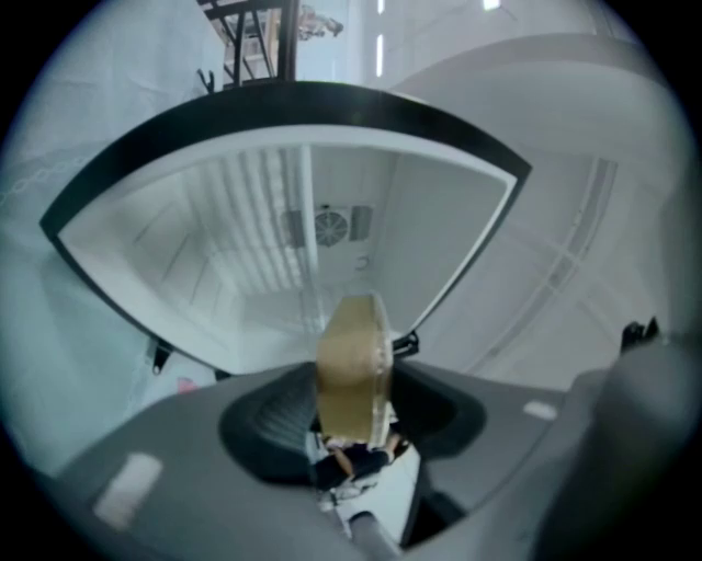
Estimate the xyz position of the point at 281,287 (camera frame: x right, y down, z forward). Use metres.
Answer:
(-0.185, 0.017, 0.415)

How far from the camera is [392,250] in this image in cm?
35.3

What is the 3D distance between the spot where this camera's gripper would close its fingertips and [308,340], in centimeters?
26.9

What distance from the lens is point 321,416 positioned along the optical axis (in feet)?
0.31

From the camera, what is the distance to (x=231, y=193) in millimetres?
219

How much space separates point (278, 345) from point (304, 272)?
0.601 ft

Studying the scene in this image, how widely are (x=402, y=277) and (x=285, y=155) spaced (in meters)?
0.30

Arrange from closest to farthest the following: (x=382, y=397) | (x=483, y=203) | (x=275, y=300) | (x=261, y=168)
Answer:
(x=382, y=397), (x=483, y=203), (x=261, y=168), (x=275, y=300)

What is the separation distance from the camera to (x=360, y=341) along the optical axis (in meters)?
0.10

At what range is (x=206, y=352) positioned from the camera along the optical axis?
20.6 centimetres

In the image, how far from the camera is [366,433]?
9.1cm

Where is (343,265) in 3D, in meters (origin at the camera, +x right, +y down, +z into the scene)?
(-0.020, -0.041, 0.426)

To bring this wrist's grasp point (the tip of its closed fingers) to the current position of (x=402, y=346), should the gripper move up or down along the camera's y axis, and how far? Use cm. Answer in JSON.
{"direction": "down", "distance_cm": 10.6}

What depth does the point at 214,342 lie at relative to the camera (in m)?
0.23

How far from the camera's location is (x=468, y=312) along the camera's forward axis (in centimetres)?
266.5

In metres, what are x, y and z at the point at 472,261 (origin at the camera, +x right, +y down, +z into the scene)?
(0.166, -0.028, 0.199)

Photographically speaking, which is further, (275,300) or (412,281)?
(275,300)

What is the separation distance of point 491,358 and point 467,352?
0.61 m

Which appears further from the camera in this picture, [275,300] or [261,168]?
[275,300]

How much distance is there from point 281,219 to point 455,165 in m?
0.29

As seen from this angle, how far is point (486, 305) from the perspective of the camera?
2308 millimetres

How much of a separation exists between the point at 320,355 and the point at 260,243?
0.30 m

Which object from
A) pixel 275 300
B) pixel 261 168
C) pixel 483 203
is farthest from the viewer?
pixel 275 300

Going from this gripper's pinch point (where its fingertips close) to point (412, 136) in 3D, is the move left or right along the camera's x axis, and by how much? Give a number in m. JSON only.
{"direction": "right", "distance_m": 0.026}

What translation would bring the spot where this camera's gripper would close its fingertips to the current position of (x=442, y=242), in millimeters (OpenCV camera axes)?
(123, -109, 108)

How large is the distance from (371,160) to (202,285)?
36.4 cm
